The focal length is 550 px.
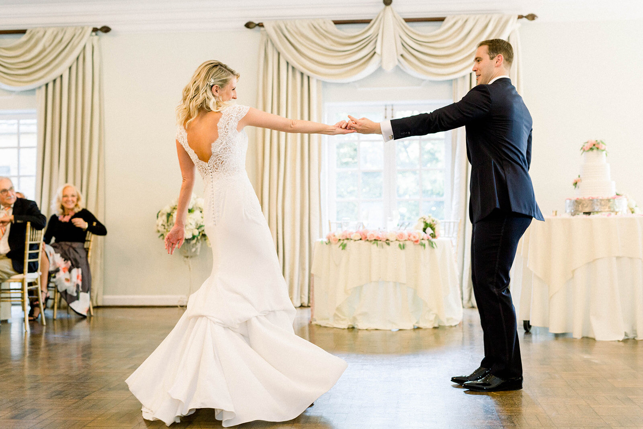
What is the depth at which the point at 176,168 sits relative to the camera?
6.82 m

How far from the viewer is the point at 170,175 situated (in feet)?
22.4

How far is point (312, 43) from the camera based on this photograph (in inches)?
257

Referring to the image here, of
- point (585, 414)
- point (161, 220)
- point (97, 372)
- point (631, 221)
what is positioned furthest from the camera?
point (161, 220)

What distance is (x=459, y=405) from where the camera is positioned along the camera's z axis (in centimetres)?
275

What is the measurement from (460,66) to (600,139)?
5.91ft

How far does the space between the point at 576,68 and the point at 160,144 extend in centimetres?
508

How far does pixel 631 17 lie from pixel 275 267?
587 centimetres

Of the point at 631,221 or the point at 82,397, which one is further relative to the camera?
the point at 631,221

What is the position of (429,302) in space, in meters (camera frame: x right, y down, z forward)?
(0.96, 0.79, 4.92)

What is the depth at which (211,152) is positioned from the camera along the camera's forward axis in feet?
8.78

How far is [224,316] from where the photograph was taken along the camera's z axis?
255 cm

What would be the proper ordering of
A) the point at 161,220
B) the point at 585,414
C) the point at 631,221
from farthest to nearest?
the point at 161,220 > the point at 631,221 > the point at 585,414

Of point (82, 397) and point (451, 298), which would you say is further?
point (451, 298)

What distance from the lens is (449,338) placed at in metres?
4.49

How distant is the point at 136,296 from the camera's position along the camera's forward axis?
6.78 meters

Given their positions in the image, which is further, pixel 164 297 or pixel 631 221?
pixel 164 297

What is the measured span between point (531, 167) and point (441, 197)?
43.0 inches

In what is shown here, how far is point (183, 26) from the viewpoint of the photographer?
680 cm

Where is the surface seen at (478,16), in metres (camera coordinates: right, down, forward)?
(1.82, -2.29, 6.37)

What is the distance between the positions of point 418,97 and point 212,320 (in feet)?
15.9

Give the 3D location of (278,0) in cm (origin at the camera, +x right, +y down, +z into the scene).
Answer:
(-51, -253, 651)

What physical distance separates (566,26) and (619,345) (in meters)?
3.99
